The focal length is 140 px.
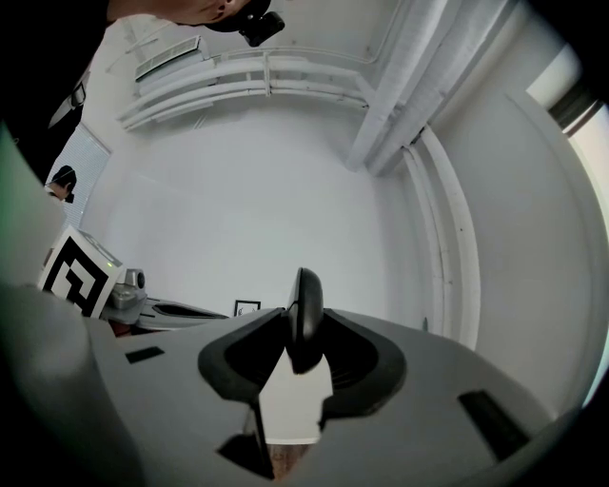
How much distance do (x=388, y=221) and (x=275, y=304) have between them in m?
0.955

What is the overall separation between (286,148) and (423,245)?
129.5cm

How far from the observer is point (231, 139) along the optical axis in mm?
1066

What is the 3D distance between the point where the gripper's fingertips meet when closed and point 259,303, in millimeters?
763

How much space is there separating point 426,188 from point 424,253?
1.534ft

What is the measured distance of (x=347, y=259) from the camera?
872 mm

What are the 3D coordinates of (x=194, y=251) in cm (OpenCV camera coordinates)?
(-72.4, 7.9, 79.8)

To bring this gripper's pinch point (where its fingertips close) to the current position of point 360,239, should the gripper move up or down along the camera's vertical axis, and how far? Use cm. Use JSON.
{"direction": "up", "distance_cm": 5.5}

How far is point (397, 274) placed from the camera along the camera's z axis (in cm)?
87.3

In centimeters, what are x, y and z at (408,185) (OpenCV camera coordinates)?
(83.7, -43.7, 98.7)

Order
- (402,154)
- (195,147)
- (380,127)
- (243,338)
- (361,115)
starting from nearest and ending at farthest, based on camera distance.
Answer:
(243,338)
(380,127)
(402,154)
(195,147)
(361,115)

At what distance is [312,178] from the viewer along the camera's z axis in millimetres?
1004

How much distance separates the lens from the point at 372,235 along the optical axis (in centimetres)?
92.8

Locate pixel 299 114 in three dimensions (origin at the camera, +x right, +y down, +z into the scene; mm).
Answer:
(-70, -1302, 1220)

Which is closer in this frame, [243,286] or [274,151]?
[243,286]

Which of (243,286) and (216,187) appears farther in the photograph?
(216,187)

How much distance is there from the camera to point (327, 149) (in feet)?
3.603

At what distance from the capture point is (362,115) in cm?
132.9

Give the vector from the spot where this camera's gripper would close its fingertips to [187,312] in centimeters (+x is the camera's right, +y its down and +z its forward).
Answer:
(-13.8, 3.7, 3.0)

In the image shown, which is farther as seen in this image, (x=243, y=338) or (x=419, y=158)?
(x=419, y=158)

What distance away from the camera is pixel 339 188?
3.281 ft

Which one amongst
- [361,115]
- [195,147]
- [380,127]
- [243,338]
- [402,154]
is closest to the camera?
[243,338]

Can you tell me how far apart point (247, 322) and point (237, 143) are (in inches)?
56.90

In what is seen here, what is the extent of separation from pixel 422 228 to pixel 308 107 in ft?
5.515

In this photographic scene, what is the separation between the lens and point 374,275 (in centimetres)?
85.9

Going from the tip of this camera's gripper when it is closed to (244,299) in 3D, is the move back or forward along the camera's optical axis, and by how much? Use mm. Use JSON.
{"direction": "forward", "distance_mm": 654}

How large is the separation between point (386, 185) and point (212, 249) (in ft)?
4.515
